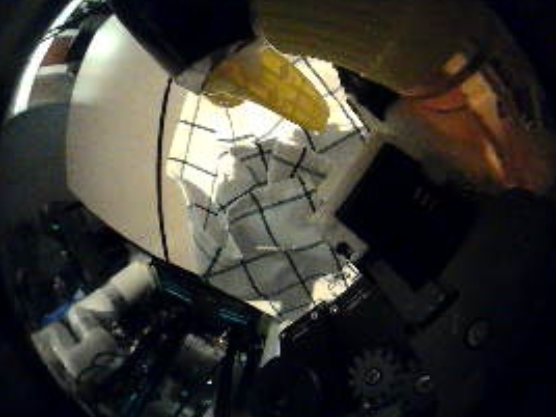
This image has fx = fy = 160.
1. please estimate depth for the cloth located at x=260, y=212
7.1 inches
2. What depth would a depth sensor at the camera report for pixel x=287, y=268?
7.6 inches
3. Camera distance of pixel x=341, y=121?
6.2 inches
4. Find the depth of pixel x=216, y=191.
7.8 inches
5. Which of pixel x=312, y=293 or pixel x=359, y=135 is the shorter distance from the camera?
pixel x=359, y=135
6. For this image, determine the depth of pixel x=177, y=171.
8.2 inches
